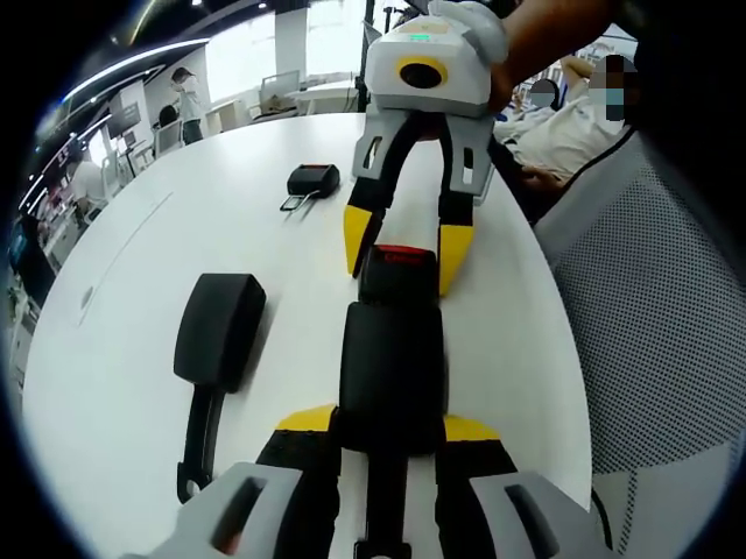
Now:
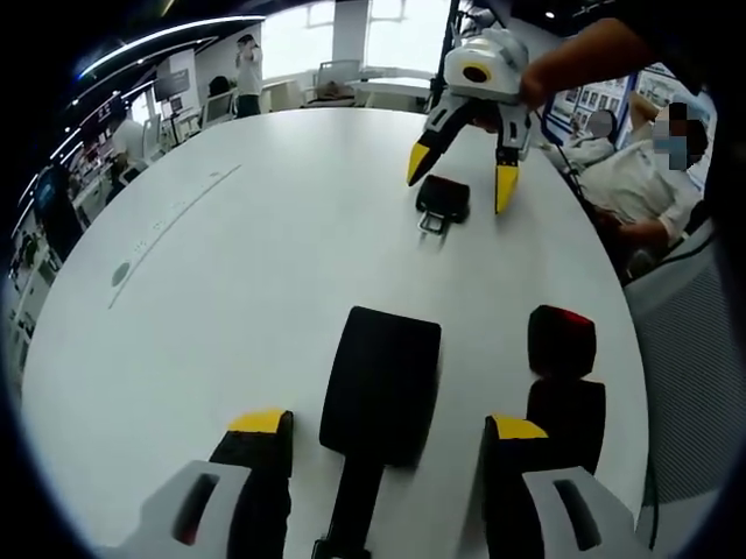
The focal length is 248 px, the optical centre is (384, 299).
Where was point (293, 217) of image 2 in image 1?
[201, 219]
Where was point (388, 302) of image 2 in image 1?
[252, 265]
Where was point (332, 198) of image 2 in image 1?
[233, 198]
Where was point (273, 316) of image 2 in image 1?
[175, 292]
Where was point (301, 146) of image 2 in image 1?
[223, 161]
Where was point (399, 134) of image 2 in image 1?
[309, 133]
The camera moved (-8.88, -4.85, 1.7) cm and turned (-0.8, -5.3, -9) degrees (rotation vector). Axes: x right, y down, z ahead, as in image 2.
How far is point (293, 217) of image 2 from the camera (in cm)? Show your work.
In image 1: (201, 219)
Lens distortion: too large to triangulate
Depth by eye ~ 22.7 cm
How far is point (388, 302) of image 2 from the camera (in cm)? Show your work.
In image 1: (252, 265)
Lens distortion: too large to triangulate
Depth by eye ~ 17.5 cm
